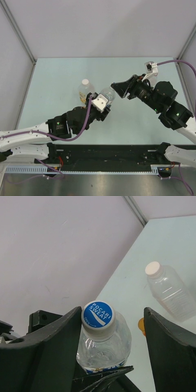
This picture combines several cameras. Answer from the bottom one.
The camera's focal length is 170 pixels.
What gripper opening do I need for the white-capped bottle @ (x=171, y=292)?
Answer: The white-capped bottle @ (x=171, y=292): about 78 millimetres.
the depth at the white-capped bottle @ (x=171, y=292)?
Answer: 406 millimetres.
